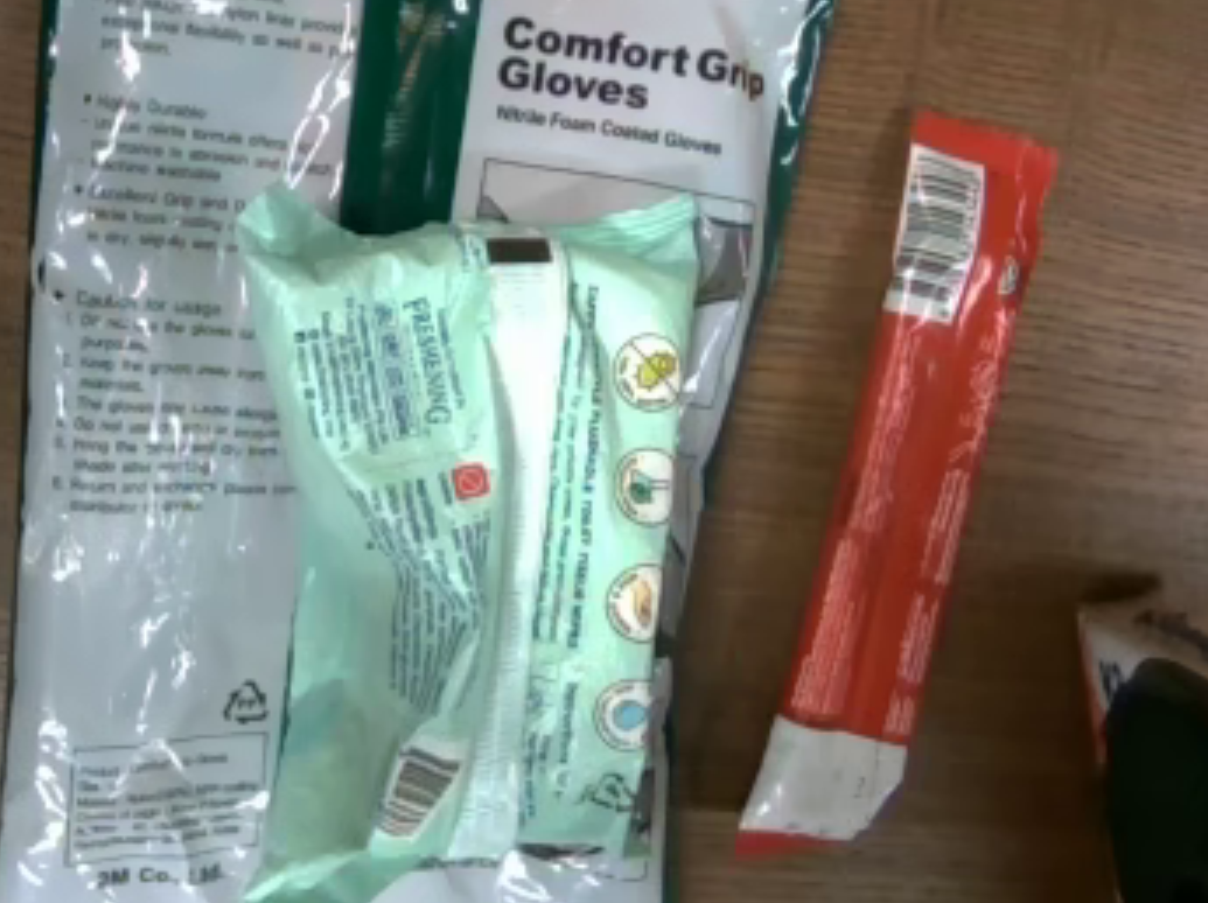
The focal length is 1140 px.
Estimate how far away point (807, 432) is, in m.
0.23
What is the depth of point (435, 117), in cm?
19.8
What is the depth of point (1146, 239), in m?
0.23
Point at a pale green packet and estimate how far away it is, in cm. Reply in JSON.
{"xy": [467, 341], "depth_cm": 18.0}
